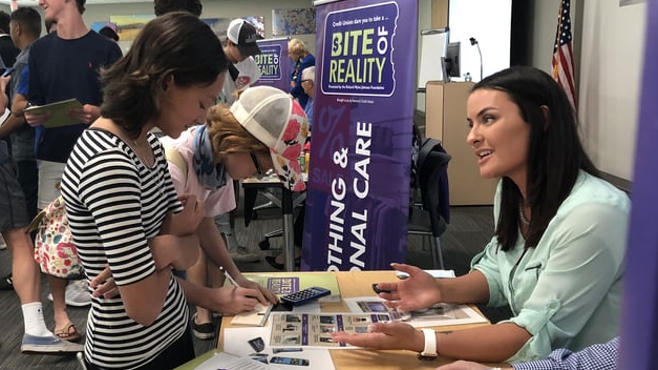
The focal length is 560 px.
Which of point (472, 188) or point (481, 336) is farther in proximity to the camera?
point (472, 188)

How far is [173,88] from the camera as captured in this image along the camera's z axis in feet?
3.39

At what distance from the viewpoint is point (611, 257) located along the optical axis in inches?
45.7

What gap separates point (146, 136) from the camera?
111 centimetres

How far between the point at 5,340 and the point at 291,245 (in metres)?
1.57

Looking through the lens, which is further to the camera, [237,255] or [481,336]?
[237,255]

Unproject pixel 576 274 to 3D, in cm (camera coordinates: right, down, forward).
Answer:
(52, 19, 117)

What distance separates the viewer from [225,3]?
13689 mm

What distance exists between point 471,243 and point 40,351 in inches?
125

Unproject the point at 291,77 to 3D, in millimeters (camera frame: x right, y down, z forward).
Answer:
(-462, -1315, 6830)

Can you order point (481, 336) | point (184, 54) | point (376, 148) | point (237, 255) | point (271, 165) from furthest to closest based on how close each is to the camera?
point (237, 255) > point (376, 148) > point (271, 165) > point (481, 336) > point (184, 54)

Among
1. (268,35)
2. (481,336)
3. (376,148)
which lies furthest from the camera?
(268,35)

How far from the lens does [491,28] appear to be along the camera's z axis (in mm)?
6094

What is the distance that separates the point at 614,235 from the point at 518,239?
32 cm

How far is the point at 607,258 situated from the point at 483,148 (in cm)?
37

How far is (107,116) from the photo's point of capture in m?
1.02

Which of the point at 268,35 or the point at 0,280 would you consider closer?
the point at 0,280

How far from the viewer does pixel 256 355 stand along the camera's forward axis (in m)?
1.18

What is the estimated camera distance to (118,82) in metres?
1.03

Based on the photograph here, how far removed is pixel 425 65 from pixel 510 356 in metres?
8.07

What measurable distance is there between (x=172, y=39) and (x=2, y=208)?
2.03m

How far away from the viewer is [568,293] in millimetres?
1172

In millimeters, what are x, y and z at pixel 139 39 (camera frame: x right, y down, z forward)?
(-355, -271, 1042)
